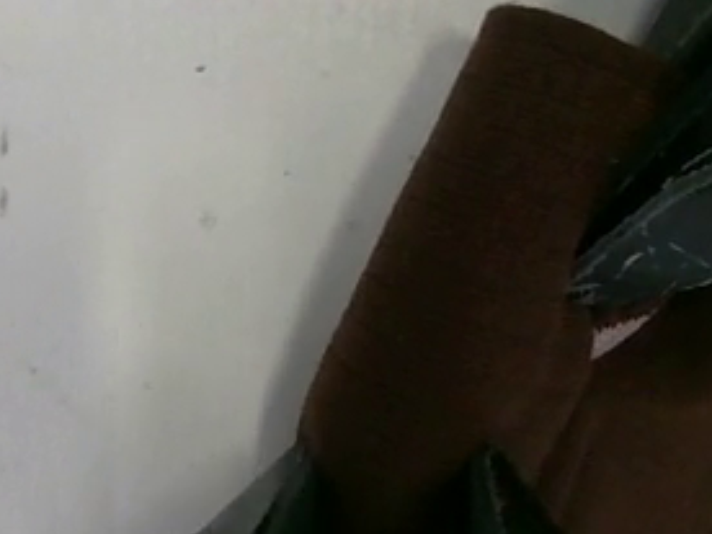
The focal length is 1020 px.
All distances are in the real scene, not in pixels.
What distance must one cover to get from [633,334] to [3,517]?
0.100 metres

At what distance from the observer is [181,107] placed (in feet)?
0.472

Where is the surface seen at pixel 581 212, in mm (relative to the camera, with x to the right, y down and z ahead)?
(30, -7, 134)

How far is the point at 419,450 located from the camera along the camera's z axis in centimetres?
13.8

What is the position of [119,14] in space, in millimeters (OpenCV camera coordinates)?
(-31, -33, 140)

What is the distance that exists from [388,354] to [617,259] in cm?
3.4

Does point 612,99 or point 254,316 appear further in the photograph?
point 254,316

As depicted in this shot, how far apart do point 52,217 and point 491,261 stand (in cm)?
6.0

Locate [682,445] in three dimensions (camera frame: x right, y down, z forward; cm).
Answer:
(5.4, 3.0, 16.4)

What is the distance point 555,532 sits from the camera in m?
0.106

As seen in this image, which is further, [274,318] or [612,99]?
[274,318]

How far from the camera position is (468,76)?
137 millimetres

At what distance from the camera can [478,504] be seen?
0.122 metres

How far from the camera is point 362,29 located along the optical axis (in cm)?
14.7

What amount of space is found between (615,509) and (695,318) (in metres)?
0.035

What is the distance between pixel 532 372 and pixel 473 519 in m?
0.023

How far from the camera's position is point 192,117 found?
145mm

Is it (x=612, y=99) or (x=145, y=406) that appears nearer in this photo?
(x=612, y=99)

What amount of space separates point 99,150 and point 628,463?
0.314 feet

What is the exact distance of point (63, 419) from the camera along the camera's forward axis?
0.489 ft

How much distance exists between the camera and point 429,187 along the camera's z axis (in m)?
0.137
